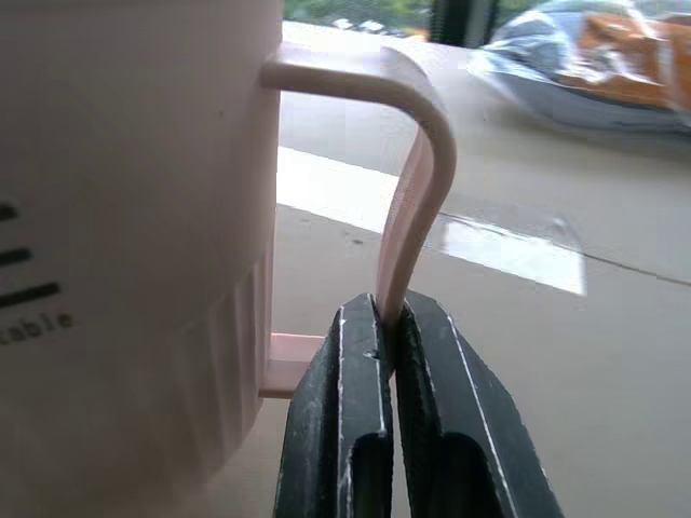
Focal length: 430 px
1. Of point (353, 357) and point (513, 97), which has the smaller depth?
point (353, 357)
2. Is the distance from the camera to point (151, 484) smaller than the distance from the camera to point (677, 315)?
yes
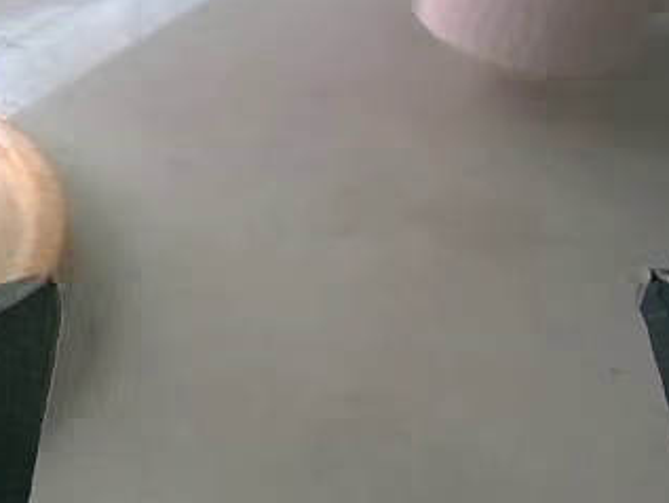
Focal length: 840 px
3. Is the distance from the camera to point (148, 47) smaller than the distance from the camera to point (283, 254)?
no
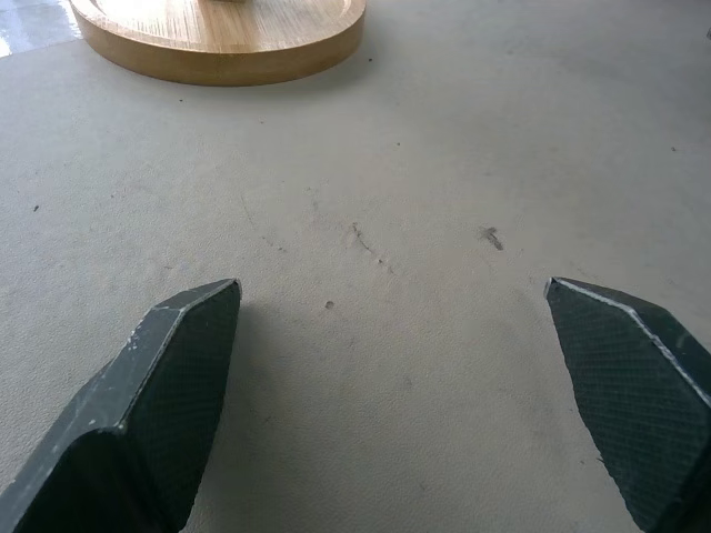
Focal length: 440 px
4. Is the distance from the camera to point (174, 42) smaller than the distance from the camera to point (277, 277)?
no
